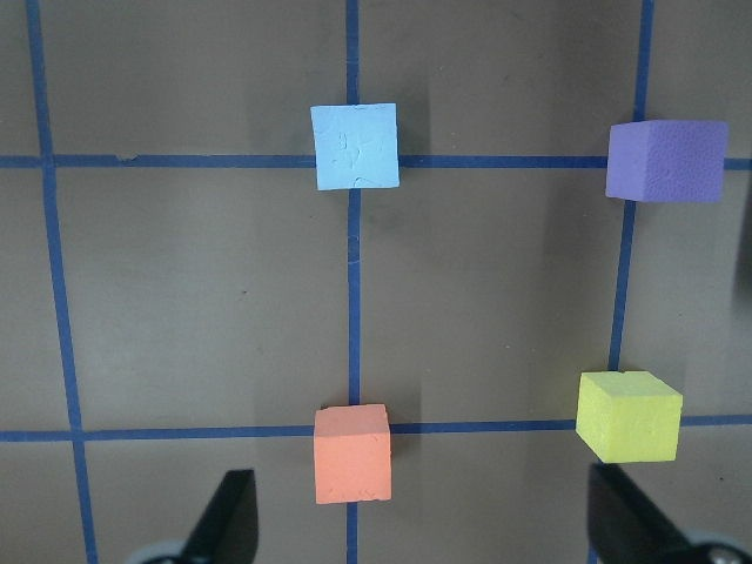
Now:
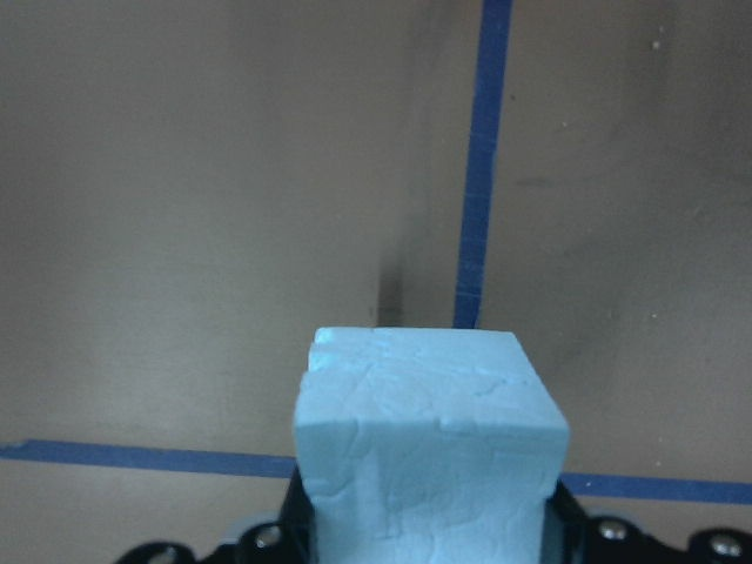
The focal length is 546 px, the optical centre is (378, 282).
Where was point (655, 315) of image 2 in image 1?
[442, 68]
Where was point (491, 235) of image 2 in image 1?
[360, 32]
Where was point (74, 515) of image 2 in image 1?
[163, 199]
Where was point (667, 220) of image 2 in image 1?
[441, 20]
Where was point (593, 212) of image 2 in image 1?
[407, 18]
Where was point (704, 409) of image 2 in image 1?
[473, 117]
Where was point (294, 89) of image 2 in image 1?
out of view
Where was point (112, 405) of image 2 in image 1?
[181, 134]
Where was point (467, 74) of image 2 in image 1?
out of view
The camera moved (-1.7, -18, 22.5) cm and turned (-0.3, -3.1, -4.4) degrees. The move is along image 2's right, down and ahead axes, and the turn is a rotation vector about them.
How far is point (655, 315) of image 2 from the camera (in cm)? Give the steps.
Match in image 1: (442, 68)
Lens distortion: small
Without the rotation = (442, 68) rotated by (0.3, 3.1, 4.4) degrees = (489, 70)
Disparity in y = 70 - 315 = -245 px
Pixels from centre = 70 - 282 = -212 px
Depth = (focal length * move down - pixels from centre * move ahead) / disparity = (546 * (-18) - (-212) * 22.5) / (-245) = (-9828 - (-4770)) / (-245) = -5058 / (-245) = 20.6 cm
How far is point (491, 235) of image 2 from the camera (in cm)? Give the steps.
Match in image 1: (360, 32)
Lens distortion: small
Without the rotation = (360, 32) rotated by (0.3, 3.1, 4.4) degrees = (409, 29)
Disparity in y = 29 - 235 = -206 px
Pixels from centre = 29 - 282 = -253 px
Depth = (focal length * move down - pixels from centre * move ahead) / disparity = (546 * (-18) - (-253) * 22.5) / (-206) = (-9828 - (-5692.5)) / (-206) = -4135.5 / (-206) = 20.1 cm
